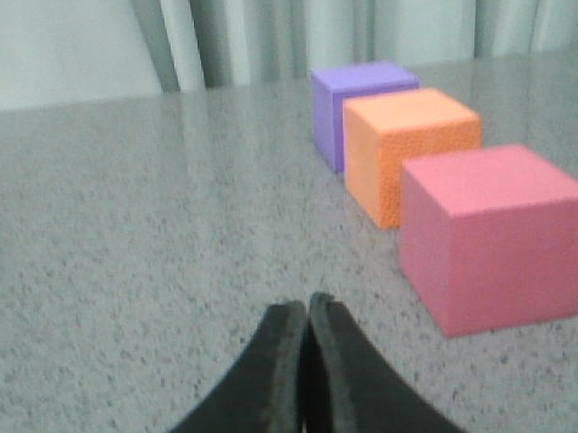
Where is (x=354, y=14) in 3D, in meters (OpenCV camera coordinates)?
(0.071, -0.219, 0.642)

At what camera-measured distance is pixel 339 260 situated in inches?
12.17

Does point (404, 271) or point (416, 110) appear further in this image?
point (416, 110)

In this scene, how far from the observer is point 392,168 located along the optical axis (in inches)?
12.52

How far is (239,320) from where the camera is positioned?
0.271m

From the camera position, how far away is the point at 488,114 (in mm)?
501

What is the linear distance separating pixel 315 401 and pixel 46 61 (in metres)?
0.586

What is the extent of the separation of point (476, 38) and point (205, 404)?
27.09 inches

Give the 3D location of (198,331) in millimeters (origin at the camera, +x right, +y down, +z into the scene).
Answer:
(-40, 50, 266)

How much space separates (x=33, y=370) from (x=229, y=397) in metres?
0.200

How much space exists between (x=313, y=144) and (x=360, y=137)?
0.128m

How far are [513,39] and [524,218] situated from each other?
518 millimetres

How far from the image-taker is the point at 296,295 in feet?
0.932

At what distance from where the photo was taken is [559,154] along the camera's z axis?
0.412 metres

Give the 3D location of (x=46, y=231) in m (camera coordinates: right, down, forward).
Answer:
(-0.146, 0.009, 0.367)

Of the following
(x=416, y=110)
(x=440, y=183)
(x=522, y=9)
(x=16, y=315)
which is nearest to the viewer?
(x=440, y=183)

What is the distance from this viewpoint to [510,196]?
0.231 m

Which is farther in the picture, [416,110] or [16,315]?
[416,110]

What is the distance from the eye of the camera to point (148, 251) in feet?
1.090

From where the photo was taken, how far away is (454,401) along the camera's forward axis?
0.217 metres

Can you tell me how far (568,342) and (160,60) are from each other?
0.513 meters

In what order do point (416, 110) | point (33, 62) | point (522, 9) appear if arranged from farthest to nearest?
1. point (522, 9)
2. point (33, 62)
3. point (416, 110)

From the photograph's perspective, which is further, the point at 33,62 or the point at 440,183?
the point at 33,62
